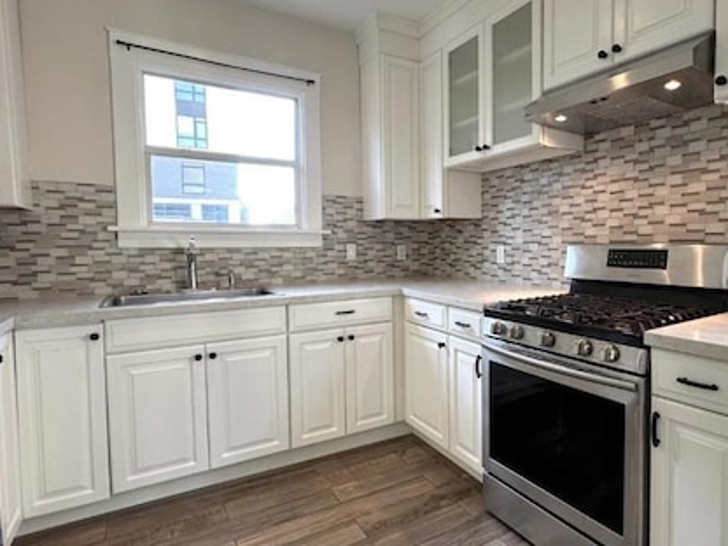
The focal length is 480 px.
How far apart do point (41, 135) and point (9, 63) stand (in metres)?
0.39

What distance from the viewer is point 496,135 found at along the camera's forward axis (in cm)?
246

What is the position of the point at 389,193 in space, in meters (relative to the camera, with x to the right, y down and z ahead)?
(0.18, -0.51, 3.08)

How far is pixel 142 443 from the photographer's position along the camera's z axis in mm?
2313

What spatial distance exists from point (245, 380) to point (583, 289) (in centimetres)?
169

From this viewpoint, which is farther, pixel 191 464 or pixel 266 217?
pixel 266 217

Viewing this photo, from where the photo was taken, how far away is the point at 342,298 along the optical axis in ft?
8.61

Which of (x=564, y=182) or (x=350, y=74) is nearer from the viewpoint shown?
(x=564, y=182)

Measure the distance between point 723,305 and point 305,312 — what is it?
1.88m

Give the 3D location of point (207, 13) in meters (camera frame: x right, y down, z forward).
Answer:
(-0.86, -1.47, 2.88)

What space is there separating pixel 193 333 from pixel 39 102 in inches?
54.1

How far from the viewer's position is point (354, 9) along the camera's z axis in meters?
2.92

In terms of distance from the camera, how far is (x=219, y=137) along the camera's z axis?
2999 mm

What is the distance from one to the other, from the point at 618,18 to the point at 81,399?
2.63 metres

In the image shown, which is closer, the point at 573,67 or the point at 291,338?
the point at 573,67

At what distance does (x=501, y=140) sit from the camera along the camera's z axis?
7.94 ft

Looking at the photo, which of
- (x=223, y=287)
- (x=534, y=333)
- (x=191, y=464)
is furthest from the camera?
(x=223, y=287)

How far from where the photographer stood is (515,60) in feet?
7.56

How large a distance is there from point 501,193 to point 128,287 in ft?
7.09

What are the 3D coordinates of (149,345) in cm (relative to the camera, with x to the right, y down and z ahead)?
(-91, 32, 230)

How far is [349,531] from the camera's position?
6.66 feet

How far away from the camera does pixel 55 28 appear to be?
2.60 metres

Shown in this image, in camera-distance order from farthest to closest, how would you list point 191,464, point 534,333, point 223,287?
point 223,287, point 191,464, point 534,333
